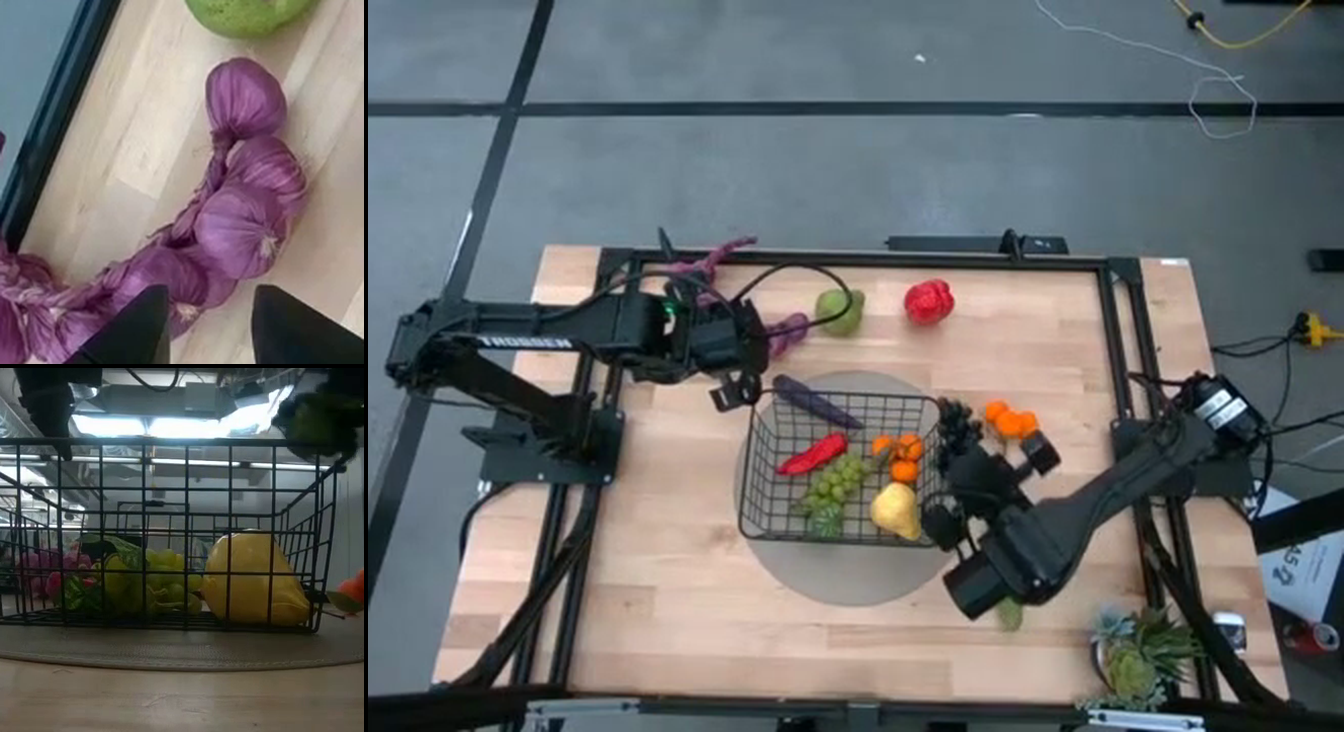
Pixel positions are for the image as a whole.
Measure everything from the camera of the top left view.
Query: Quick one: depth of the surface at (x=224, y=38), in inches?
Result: 14.6 in.
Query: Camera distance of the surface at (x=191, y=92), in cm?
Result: Looks like 37.8 cm.
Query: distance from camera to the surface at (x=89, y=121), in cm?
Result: It's 41.5 cm away.
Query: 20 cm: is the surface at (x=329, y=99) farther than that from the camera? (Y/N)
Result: Y.
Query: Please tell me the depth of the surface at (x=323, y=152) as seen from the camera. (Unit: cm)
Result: It's 32.8 cm away.
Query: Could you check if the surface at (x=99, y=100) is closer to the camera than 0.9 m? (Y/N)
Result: Y.
